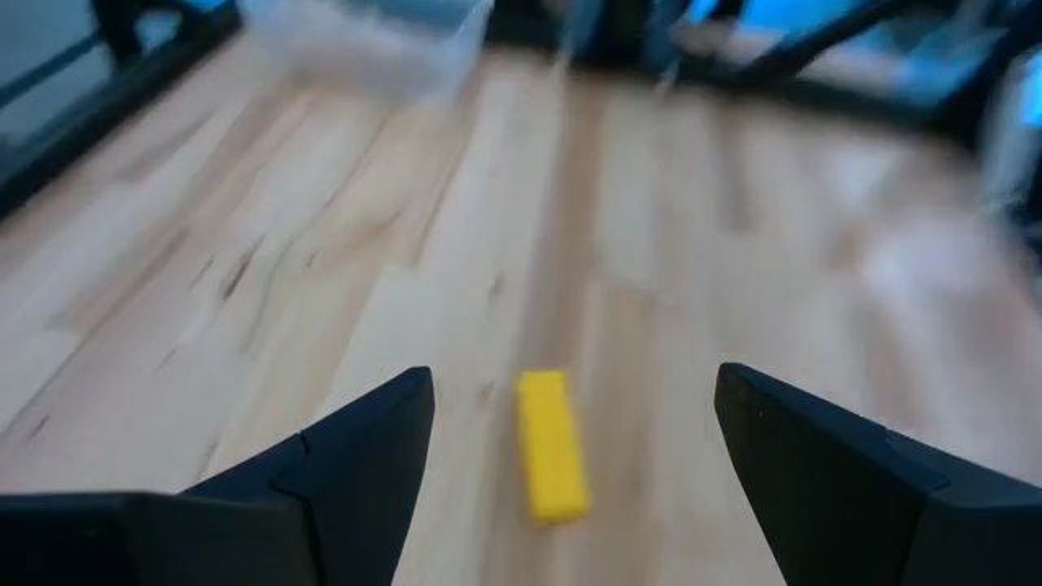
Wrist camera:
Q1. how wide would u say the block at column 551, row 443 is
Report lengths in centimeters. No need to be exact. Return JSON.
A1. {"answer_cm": 3}

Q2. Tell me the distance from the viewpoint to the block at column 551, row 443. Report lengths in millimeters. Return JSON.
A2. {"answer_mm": 258}

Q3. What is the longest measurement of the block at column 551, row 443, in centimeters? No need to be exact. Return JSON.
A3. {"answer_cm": 8}

